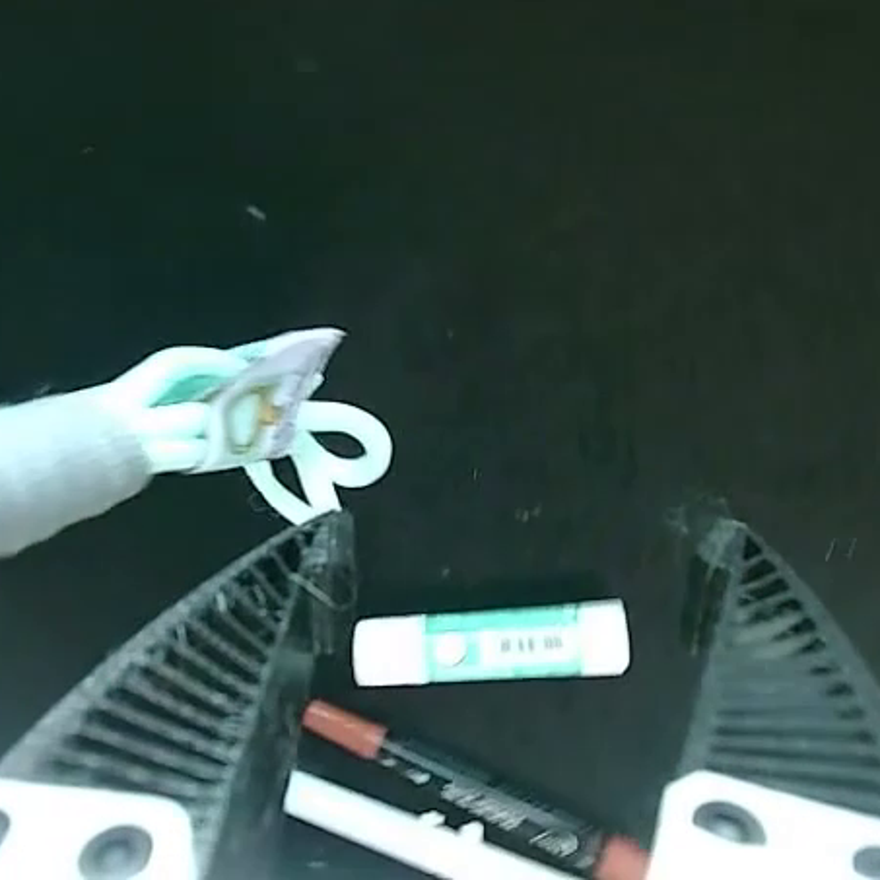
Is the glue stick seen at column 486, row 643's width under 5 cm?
yes
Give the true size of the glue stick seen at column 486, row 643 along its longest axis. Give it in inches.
3.4
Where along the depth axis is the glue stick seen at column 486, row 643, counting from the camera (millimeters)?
272
